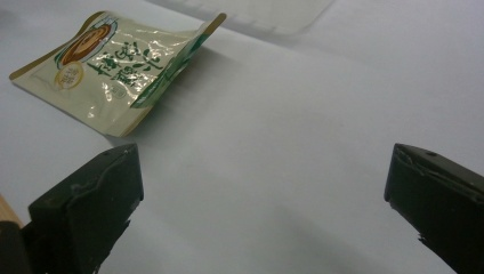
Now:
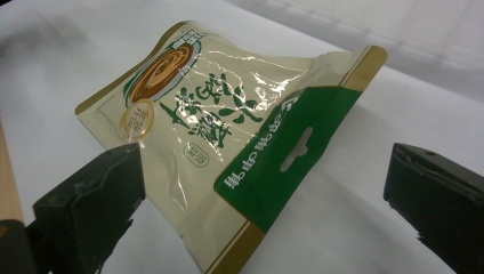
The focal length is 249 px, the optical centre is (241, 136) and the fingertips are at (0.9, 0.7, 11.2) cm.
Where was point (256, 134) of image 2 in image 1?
[158, 75]
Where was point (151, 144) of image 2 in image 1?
[82, 90]
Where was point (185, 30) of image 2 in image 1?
[104, 16]
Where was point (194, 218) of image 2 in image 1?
[116, 123]
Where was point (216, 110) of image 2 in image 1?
[130, 64]
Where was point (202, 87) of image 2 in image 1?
[120, 51]
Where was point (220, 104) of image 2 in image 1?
[133, 61]
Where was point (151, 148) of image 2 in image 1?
[82, 93]
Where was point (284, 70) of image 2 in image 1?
[178, 38]
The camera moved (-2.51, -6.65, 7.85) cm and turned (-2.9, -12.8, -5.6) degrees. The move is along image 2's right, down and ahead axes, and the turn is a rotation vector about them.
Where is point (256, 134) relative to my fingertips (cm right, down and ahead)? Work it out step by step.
In image 1: (158, 75)
Lens distortion: small
Without the rotation = (158, 75) rotated by (2.9, 12.8, 5.6) degrees = (222, 60)
Parallax in y = 60 − 134 = -74 px
Pixels from centre = 60 − 136 = -76 px
Depth = (focal length × move down − pixels from centre × move ahead) ÷ parallax = (249 × (-6.65) − (-76) × 7.85) ÷ (-74) = (-1655.85 − (-596.6)) ÷ (-74) = -1059.25 ÷ (-74) = 14.3 cm
Right of the camera = (x − centre x) × depth ÷ focal length = (256 − 241) × 14.3 ÷ 249 = 0.9 cm
Down from the camera = (y − centre y) × depth ÷ focal length = (134 − 136) × 14.3 ÷ 249 = -0.1 cm
From the fingertips = (right, down, depth) − fingertips = (0.9, -0.1, 14.3) − (0.9, 0.7, 11.2) = (0.0, -0.8, 3.1) cm
Between the fingers? no
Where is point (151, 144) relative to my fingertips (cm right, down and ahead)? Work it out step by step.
In image 1: (82, 90)
Lens distortion: small
Without the rotation = (82, 90) rotated by (2.9, 12.8, 5.6) degrees = (155, 71)
Parallax in y = 71 − 144 = -73 px
Pixels from centre = 71 − 136 = -65 px
Depth = (focal length × move down − pixels from centre × move ahead) ÷ parallax = (249 × (-6.65) − (-65) × 7.85) ÷ (-73) = (-1655.85 − (-510.25)) ÷ (-73) = -1145.6 ÷ (-73) = 15.7 cm
Right of the camera = (x − centre x) × depth ÷ focal length = (151 − 241) × 15.7 ÷ 249 = -5.7 cm
Down from the camera = (y − centre y) × depth ÷ focal length = (144 − 136) × 15.7 ÷ 249 = 0.5 cm
From the fingertips = (right, down, depth) − fingertips = (-5.7, 0.5, 15.7) − (0.9, 0.7, 11.2) = (-6.6, -0.2, 4.5) cm
Between the fingers? no
